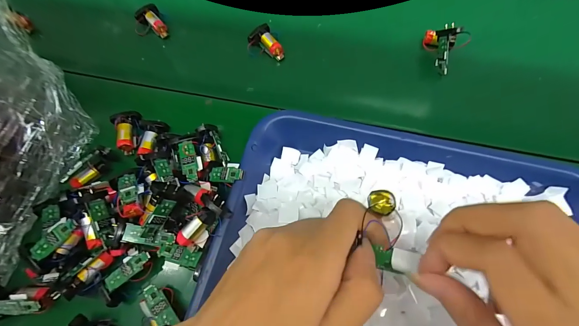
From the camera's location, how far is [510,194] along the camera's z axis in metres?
0.264

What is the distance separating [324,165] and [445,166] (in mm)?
122

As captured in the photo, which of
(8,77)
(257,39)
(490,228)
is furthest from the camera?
(257,39)

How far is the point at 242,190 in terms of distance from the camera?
0.868 ft

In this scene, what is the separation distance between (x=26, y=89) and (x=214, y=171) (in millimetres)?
186

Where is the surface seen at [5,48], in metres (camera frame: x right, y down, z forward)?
(-0.239, -0.096, 0.234)

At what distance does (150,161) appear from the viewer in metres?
0.253

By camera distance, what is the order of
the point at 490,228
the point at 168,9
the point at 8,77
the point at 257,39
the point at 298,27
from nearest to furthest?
the point at 490,228 < the point at 8,77 < the point at 257,39 < the point at 168,9 < the point at 298,27

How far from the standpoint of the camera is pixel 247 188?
0.268 metres

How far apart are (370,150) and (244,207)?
0.467 ft

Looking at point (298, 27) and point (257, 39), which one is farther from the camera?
point (298, 27)

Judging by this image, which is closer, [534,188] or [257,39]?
[534,188]

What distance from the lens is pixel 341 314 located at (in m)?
0.132

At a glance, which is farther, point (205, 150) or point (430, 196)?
point (205, 150)

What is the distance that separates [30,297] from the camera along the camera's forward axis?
0.805ft

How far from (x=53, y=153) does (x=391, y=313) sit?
372 millimetres

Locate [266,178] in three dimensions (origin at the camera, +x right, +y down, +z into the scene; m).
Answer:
(-0.024, 0.017, 0.288)

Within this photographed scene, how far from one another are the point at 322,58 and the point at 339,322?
0.436 meters

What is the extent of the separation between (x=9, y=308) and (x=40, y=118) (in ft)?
0.580

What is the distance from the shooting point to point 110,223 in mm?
257

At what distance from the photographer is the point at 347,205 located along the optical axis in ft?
0.513

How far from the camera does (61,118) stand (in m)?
0.293

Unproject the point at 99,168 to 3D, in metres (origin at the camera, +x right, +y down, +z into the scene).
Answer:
(-0.212, 0.006, 0.308)
